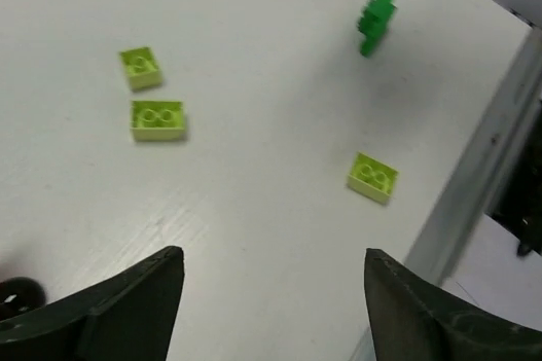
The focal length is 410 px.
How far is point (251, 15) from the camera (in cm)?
46.9
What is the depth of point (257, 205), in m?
0.39
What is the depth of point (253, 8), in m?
0.47
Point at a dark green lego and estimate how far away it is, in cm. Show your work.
Pixel: (380, 9)
Edges: (361, 18), (387, 29)
Size in the image = √((387 - 361)² + (29 - 18)²) = 28 px
Actual size ≈ 3.5 cm
Depth = focal length × actual size / size in the image = 410 × 3.5 / 28 = 51.2 cm
